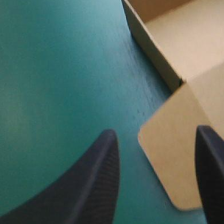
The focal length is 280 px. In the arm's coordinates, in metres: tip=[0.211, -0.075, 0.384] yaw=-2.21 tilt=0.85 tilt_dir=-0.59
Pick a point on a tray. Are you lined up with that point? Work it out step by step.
Tray: at (219, 25)
Going straight down, the gripper lands at: (168, 200)
Error right in the image ≈ 0.109 m
Error up in the image ≈ 0.298 m
Image right, in the arm's axes = (cos(yaw), sin(yaw)) = (cos(-2.21), sin(-2.21)) = (-0.597, -0.803)
Image up, in the arm's axes = (-sin(yaw), cos(yaw)) = (0.803, -0.597)
Move = error right × image right + error up × image up = 0.109 × (-0.597, -0.803) + 0.298 × (0.803, -0.597) = (0.174, -0.265) m
New position = tip + move = (0.211, -0.075) + (0.174, -0.265) = (0.385, -0.340) m
Distance to move = √(0.174² + (-0.265)²) = 0.317 m
Lined up (within 0.02 m)? 0.317 ≥ 0.02, so no
